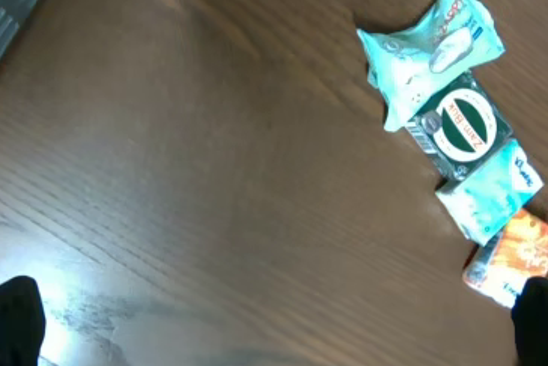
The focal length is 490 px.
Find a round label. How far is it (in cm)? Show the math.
Pixel: (470, 127)
Edge pixels: (465, 89), (465, 161)
Apparent size = 161 - 89 = 72 px
Physical size ≈ 5.6 cm
Depth = focal length · physical size / apparent size = 490 · 5.6 / 72 = 38.1 cm
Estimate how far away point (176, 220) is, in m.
0.35
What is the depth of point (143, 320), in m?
0.34
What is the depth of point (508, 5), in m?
0.41
